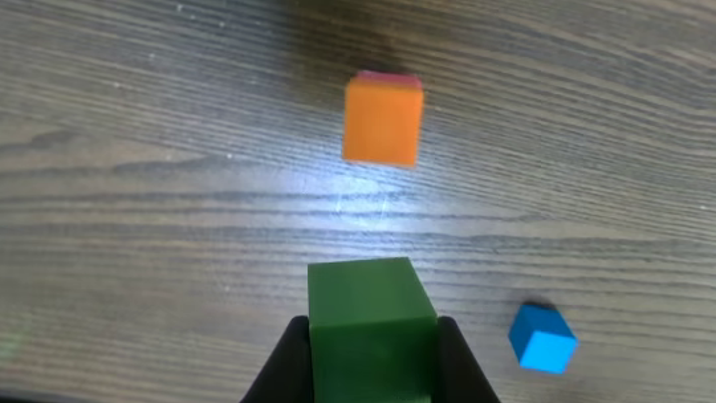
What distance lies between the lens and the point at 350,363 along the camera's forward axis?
0.08 meters

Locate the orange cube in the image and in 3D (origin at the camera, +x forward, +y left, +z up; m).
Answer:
(382, 119), at (0.164, -0.009, 0.031)

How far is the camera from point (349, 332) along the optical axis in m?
0.08

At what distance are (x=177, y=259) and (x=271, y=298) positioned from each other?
6.0 cm

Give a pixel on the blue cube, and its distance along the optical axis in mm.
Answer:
(542, 337), 238 mm

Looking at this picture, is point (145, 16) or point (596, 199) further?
point (596, 199)

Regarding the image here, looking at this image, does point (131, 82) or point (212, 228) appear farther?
point (212, 228)

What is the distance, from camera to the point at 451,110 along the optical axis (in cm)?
22.0

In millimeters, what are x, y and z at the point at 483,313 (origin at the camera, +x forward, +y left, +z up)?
(263, -77, -69)

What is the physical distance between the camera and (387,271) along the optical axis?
0.331 feet

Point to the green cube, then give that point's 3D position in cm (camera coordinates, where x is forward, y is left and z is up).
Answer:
[369, 324], at (8.4, -0.2, -2.4)

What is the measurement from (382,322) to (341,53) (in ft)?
0.53

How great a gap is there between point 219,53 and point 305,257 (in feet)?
0.39

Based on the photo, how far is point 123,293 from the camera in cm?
26.7

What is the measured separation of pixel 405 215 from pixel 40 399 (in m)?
0.28

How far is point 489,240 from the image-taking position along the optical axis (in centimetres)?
24.5

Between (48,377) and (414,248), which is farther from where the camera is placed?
(48,377)

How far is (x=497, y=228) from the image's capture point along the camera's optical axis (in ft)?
0.80

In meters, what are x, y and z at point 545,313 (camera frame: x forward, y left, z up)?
(0.257, -0.113, -0.068)

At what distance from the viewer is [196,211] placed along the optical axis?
245mm
